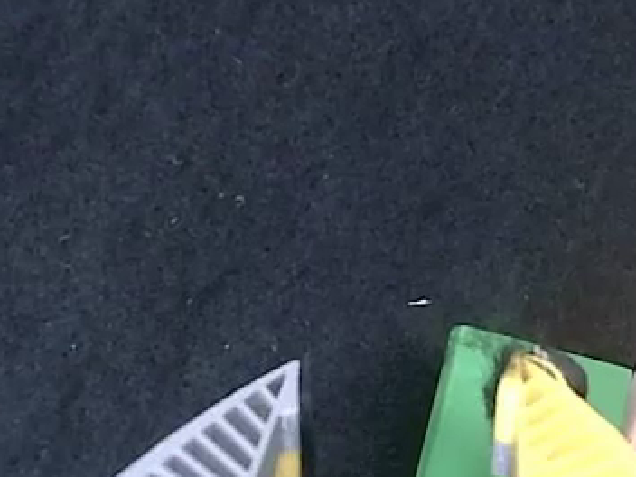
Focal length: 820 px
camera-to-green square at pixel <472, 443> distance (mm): 149
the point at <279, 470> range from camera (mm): 116
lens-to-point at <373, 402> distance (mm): 159
